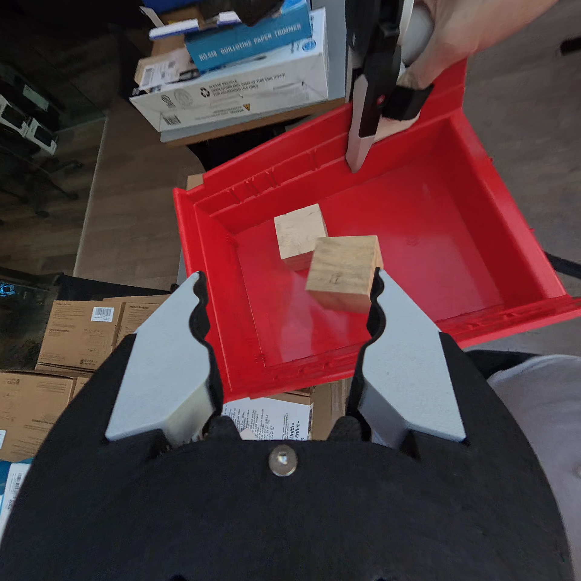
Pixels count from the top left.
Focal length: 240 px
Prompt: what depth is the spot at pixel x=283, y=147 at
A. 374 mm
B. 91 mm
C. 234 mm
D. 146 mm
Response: C. 234 mm

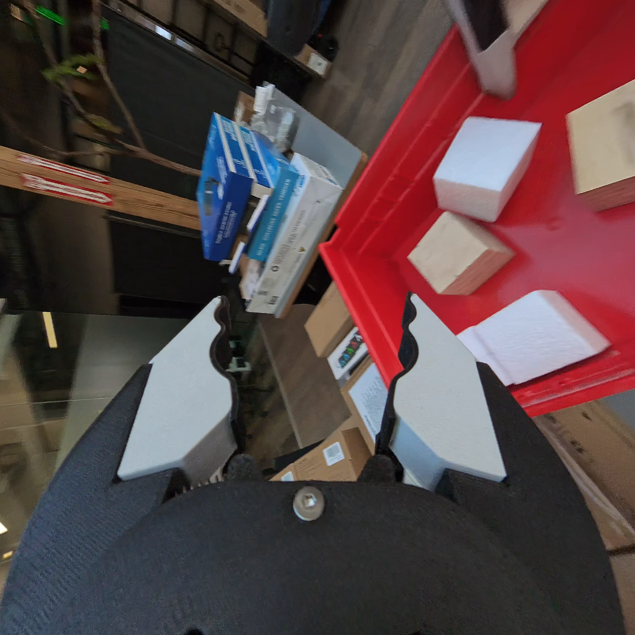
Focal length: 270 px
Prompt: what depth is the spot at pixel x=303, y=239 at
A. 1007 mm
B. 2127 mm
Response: A. 1007 mm

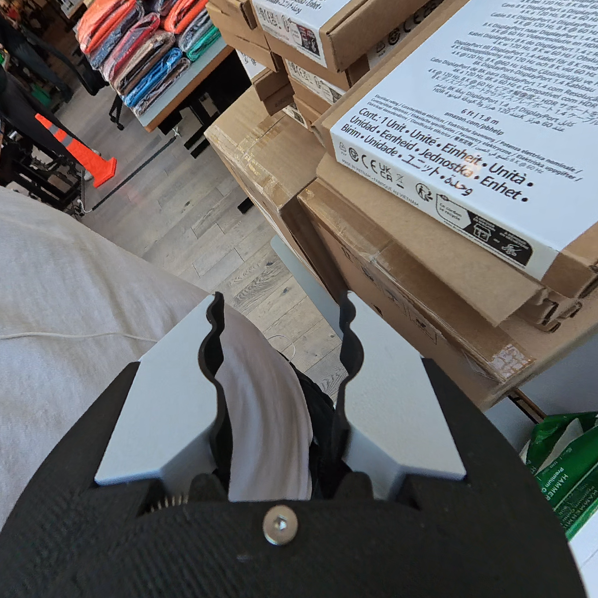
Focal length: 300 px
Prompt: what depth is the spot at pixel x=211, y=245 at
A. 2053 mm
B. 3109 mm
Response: A. 2053 mm

